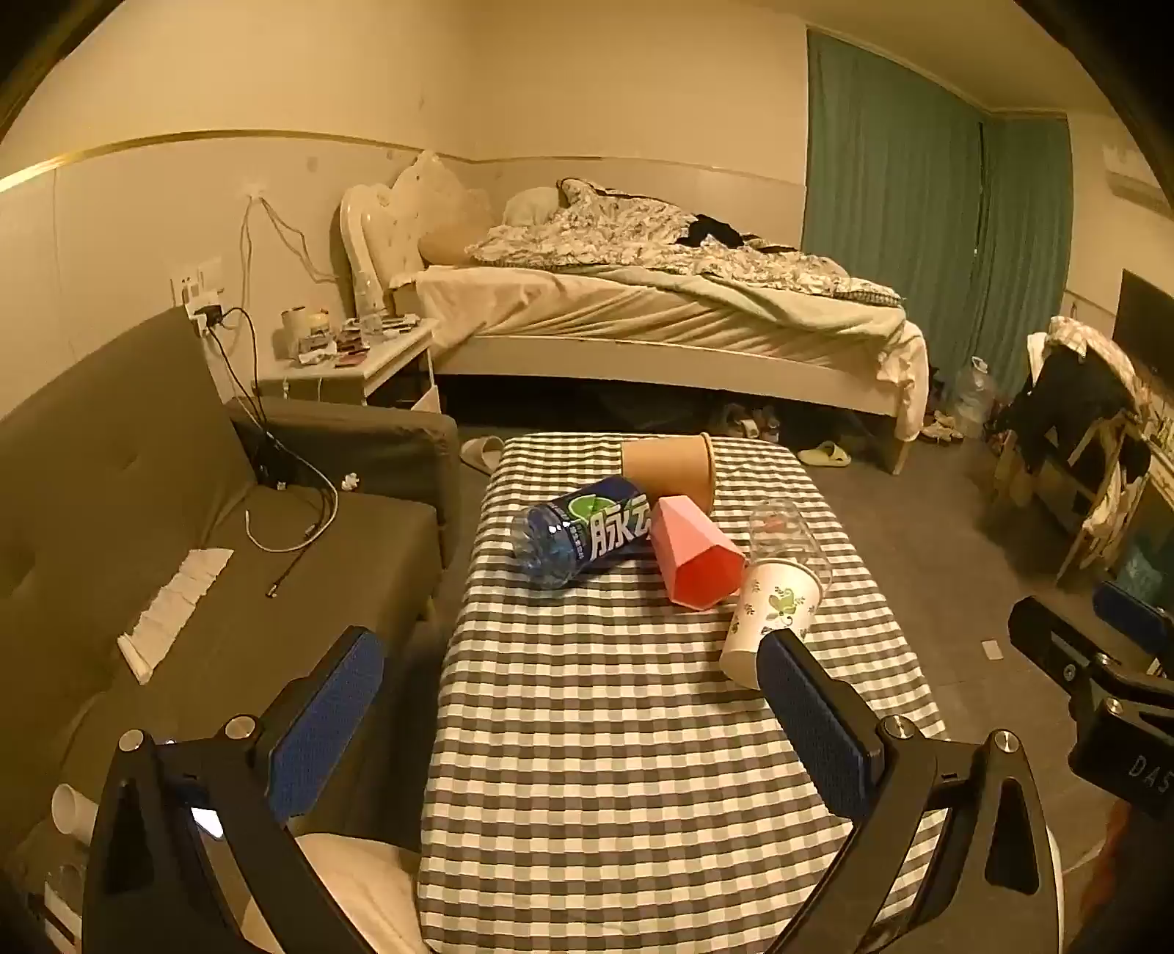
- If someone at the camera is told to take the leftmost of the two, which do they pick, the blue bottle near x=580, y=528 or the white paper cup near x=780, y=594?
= the blue bottle
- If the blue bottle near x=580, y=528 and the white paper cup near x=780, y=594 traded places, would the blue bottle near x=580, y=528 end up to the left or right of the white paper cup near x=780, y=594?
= right
